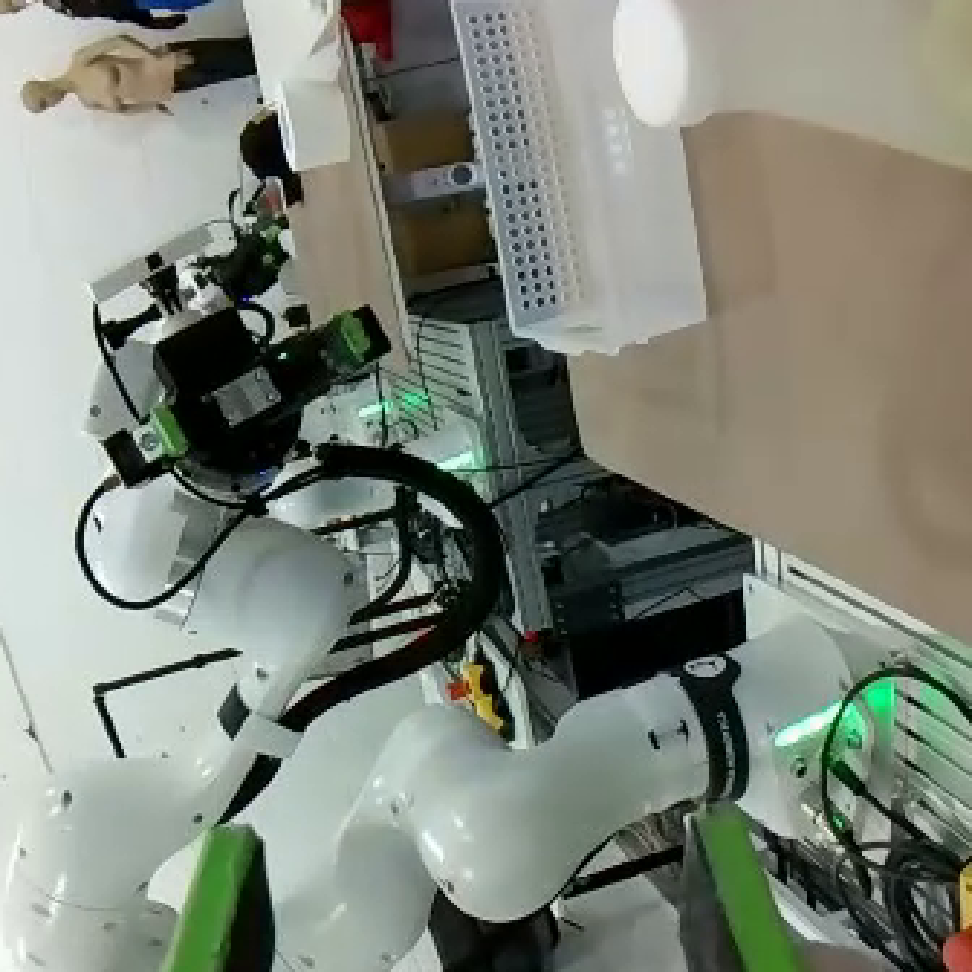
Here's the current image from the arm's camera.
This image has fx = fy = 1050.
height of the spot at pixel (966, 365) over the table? It's 0 mm up.
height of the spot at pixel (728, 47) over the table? Its height is 163 mm.
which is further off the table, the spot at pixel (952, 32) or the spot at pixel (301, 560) It's the spot at pixel (301, 560).
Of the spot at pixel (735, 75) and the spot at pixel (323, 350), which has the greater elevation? The spot at pixel (323, 350) is higher.
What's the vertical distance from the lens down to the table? The camera is at 339 mm.
